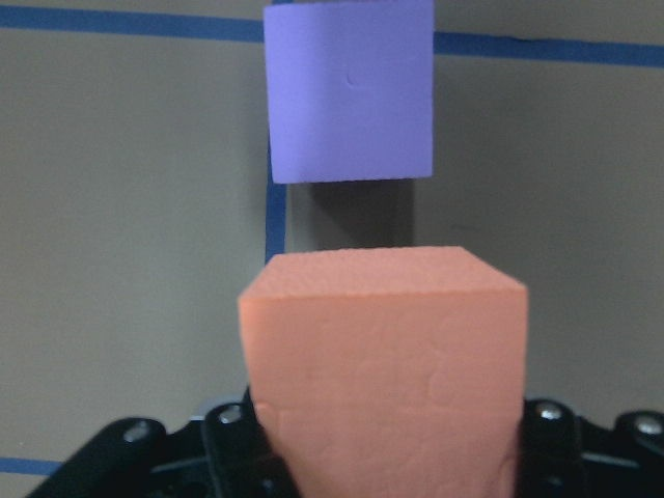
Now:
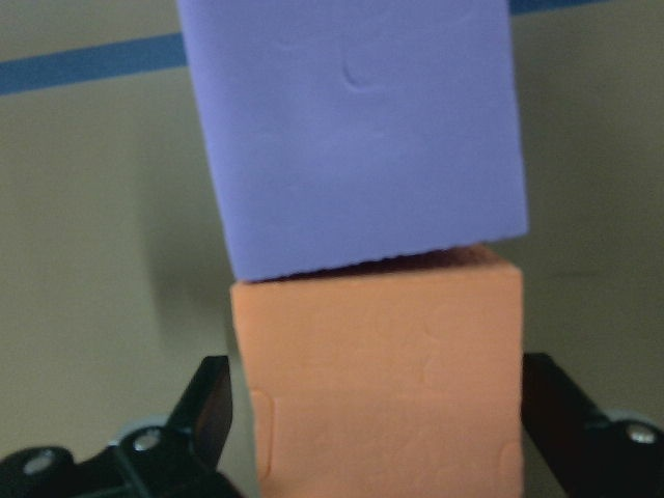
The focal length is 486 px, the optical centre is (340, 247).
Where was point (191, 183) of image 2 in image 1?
[233, 128]
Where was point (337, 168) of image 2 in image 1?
[336, 127]
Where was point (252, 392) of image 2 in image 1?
moved
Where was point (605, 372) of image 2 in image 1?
hidden
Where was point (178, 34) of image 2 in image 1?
[240, 27]
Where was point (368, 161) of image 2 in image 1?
[353, 126]
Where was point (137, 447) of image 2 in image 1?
on the gripper
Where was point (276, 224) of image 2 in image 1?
[299, 152]
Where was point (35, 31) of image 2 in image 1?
out of view
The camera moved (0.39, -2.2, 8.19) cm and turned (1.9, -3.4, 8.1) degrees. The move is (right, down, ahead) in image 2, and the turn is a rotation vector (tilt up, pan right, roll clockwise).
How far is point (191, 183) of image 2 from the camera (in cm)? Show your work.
In image 1: (233, 128)
Lens distortion: small
Corrected for the turn = (233, 128) rotated by (-1.9, 3.4, -8.1) degrees = (249, 160)
Disparity in x = 249 - 191 = 58 px
Pixels from centre = 249 - 340 = -91 px
Depth = (focal length · move right - pixels from centre · move ahead) / disparity = (486 · 0.39 - (-91) · 8.19) / 58 = (189.54 - (-745.29)) / 58 = 934.83 / 58 = 16.1 cm
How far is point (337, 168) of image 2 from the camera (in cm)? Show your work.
In image 1: (336, 127)
Lens distortion: small
Corrected for the turn = (336, 127) rotated by (-1.9, 3.4, -8.1) degrees = (349, 144)
Disparity in y = 144 - 168 = -24 px
Pixels from centre = 144 - 247 = -103 px
Depth = (focal length · move down - pixels from centre · move ahead) / disparity = (486 · (-2.2) - (-103) · 8.19) / (-24) = (-1069.2 - (-843.57)) / (-24) = -225.63 / (-24) = 9.4 cm
